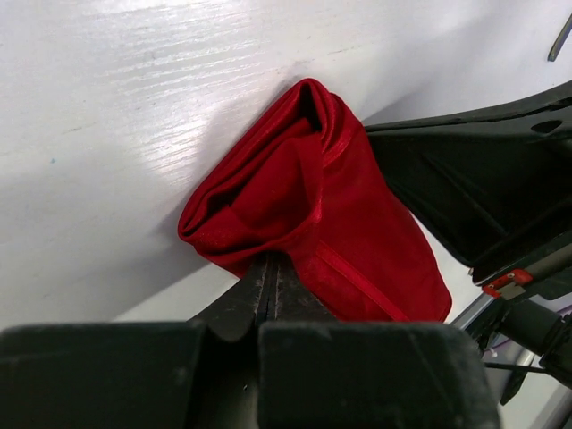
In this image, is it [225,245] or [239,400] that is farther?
[225,245]

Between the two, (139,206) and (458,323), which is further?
(458,323)

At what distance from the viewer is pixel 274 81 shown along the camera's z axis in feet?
0.444

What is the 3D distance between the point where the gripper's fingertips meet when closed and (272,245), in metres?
0.023

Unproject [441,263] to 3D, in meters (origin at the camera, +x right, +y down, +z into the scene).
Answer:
(0.137, 0.039, 0.312)

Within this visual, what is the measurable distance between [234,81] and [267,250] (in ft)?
0.204

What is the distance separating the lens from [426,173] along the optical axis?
15.6 centimetres

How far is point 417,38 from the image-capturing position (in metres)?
0.175

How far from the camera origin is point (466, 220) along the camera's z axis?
0.507 ft

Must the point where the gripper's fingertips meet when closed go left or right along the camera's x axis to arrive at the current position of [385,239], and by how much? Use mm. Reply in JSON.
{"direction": "right", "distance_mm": 56}

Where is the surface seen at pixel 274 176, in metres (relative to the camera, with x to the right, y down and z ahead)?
(-0.005, -0.016, 0.130)

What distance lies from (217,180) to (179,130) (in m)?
0.022

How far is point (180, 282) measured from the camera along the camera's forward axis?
0.482ft

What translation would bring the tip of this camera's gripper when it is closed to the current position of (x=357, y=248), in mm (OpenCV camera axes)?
(39, -2, 20)

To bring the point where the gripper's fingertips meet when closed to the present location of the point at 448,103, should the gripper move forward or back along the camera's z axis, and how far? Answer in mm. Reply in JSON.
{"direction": "forward", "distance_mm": 65}

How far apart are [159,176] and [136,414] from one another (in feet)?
0.342

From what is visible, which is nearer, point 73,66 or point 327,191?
point 73,66

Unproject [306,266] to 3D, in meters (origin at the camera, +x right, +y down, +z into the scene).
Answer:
(0.007, 0.020, 0.148)

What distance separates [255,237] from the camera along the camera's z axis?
0.426 feet

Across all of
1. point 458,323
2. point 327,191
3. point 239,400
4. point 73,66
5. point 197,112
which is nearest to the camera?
point 239,400

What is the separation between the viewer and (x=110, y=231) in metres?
0.120

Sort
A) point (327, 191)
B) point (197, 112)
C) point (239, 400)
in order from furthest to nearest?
point (327, 191), point (197, 112), point (239, 400)

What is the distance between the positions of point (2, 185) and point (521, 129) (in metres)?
0.168

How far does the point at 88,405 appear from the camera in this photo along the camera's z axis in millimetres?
29

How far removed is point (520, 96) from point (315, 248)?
239mm

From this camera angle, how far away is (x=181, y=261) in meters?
0.143

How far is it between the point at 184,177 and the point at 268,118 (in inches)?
1.55
